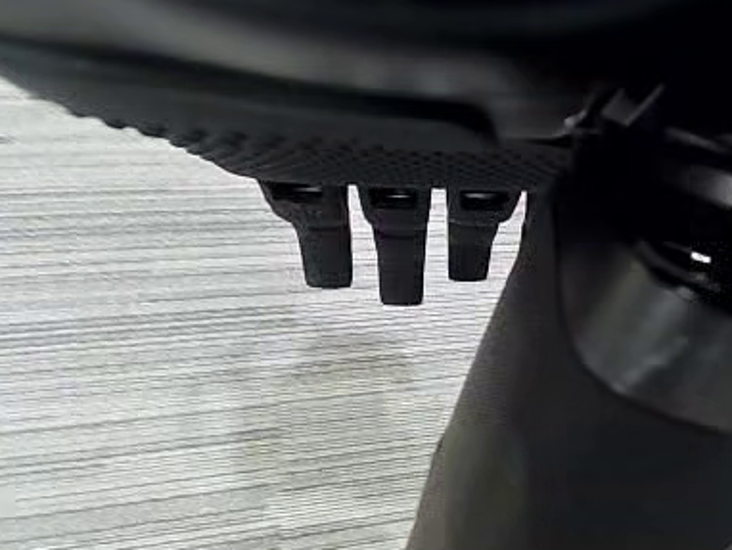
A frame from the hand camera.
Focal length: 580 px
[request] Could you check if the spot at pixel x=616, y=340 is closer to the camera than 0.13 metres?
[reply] yes
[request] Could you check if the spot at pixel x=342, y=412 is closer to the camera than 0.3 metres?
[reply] no
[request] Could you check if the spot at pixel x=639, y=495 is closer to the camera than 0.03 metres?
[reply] no
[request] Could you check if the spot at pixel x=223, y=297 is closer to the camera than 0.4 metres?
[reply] no
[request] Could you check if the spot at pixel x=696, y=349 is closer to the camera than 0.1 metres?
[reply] yes
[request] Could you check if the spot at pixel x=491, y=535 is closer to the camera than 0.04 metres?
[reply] no
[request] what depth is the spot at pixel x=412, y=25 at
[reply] approx. 0.051 metres
